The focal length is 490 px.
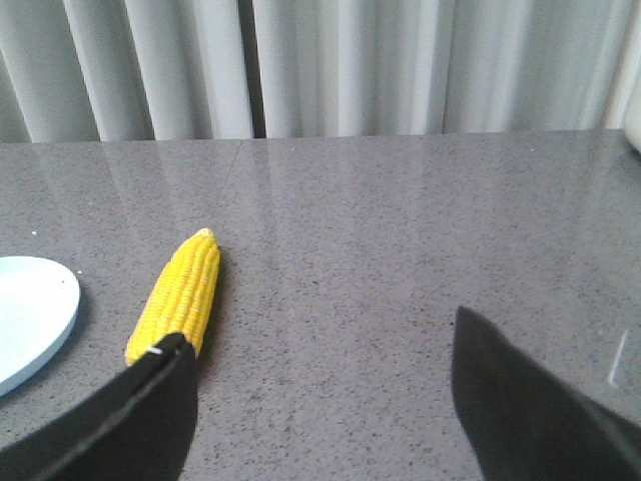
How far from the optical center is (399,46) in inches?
27.39

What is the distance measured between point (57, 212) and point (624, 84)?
30.60 inches

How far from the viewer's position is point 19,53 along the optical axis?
70.2 centimetres

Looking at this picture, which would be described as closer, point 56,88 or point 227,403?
point 227,403

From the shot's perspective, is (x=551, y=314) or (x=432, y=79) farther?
(x=432, y=79)

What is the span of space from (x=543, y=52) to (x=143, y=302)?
0.63 metres

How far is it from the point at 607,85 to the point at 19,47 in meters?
0.84

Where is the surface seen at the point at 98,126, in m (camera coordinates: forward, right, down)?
(0.758, -0.333, -0.156)

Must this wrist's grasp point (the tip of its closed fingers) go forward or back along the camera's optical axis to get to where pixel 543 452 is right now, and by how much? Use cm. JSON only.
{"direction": "back", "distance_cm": 4.1}

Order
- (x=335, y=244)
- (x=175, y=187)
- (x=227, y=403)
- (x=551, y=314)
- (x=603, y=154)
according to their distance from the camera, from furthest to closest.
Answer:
(x=603, y=154) > (x=175, y=187) > (x=335, y=244) > (x=551, y=314) > (x=227, y=403)

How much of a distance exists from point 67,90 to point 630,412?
78.8 cm

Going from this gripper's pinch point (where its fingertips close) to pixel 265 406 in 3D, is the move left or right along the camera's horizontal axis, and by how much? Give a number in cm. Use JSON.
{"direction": "left", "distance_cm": 3.9}

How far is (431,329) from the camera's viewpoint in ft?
1.32

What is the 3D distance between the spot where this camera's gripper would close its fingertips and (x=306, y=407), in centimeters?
24.3

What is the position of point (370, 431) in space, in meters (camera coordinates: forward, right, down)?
(0.325, 0.035, 0.132)

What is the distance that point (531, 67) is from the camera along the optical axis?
0.71m

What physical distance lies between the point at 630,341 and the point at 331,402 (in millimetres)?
237

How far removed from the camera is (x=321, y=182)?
24.72 inches

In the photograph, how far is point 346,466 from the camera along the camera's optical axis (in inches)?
11.98

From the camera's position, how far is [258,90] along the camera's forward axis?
2.403 ft

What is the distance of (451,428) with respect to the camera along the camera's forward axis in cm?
32.4

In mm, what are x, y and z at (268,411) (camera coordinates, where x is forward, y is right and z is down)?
(340, -33, 125)

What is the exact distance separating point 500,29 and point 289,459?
0.62 meters

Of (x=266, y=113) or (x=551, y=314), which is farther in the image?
(x=266, y=113)

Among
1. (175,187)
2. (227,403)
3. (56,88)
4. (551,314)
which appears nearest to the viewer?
(227,403)

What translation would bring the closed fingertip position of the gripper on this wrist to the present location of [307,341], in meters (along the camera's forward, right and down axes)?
(0.277, -0.010, 0.058)

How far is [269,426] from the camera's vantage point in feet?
1.08
